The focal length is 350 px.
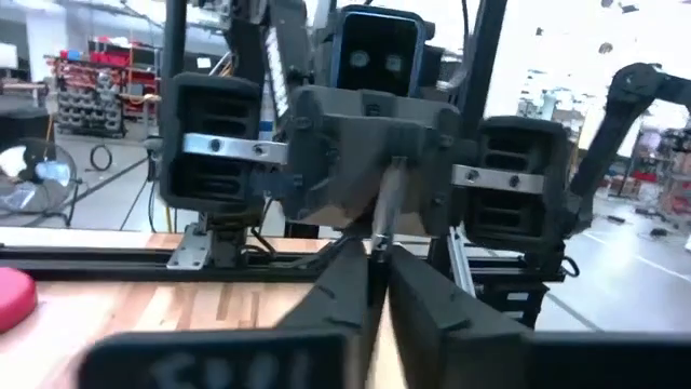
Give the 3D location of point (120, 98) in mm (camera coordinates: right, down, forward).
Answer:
(-3001, -1299, 4554)

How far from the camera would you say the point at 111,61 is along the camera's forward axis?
4.431 metres

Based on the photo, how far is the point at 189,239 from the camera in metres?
0.566

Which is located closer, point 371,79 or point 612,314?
point 371,79

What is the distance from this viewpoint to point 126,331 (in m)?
0.402

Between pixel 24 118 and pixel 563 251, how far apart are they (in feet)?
13.093

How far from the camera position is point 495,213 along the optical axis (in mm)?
174

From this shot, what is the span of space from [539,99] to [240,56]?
5.014 metres

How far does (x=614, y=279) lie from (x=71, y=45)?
636.9 centimetres

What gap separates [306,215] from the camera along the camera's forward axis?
5.39 inches

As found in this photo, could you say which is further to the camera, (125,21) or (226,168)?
(125,21)

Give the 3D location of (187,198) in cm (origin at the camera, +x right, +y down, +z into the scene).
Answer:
(-7.7, 0.0, 16.7)

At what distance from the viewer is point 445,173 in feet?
0.464

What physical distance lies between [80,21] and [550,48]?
19.144ft

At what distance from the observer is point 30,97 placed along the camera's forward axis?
3910 mm

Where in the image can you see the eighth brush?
[384, 211]

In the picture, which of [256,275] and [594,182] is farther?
[594,182]

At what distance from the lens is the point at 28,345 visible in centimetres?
36.4
